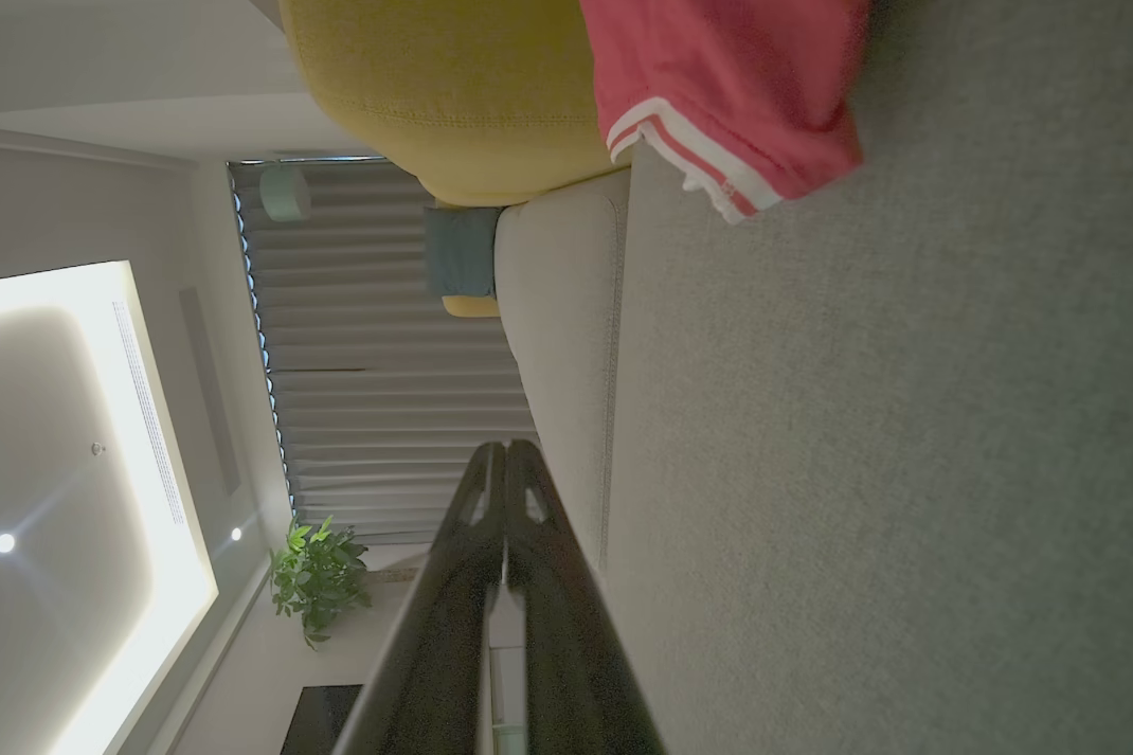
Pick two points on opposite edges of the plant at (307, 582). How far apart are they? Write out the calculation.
Physical size ≈ 67.7 cm
Opposite edges: (277, 607), (356, 543)
Size in the image = √((356 - 277)² + (607 - 543)²) = 102 px
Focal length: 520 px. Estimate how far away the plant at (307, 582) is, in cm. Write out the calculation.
Distance = focal length × physical size / size in the image = 520 × 67.7 / 102 = 345.1 cm
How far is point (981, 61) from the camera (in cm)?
11.1
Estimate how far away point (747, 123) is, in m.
0.146
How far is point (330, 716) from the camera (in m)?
2.920
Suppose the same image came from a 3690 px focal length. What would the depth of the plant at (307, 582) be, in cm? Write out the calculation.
Distance = focal length × physical size / size in the image = 3690 × 67.7 / 102 = 2449.1 cm
